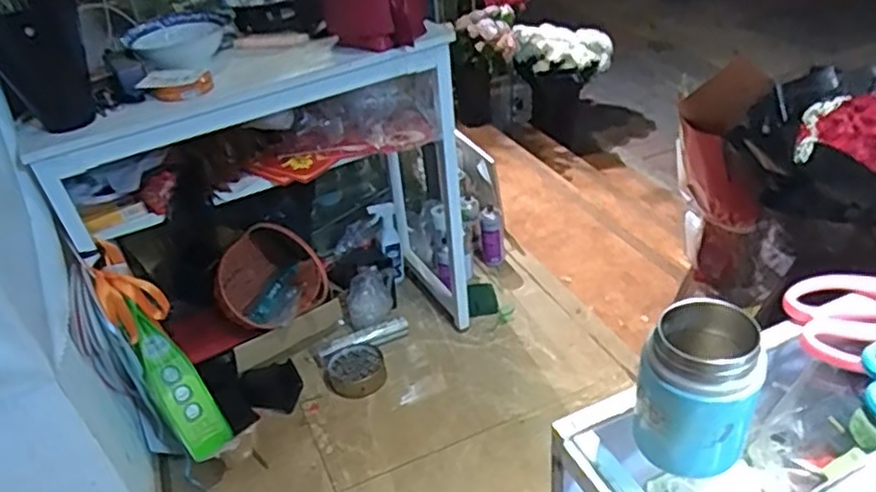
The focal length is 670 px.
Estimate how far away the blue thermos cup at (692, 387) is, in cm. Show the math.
Edge pixels: (700, 297), (700, 478)
Actual span ≈ 11.6 cm
Span in pixels = 478 − 297 = 181 px
Depth = focal length × actual span / span in pixels = 670 × 11.6 / 181 = 42.9 cm
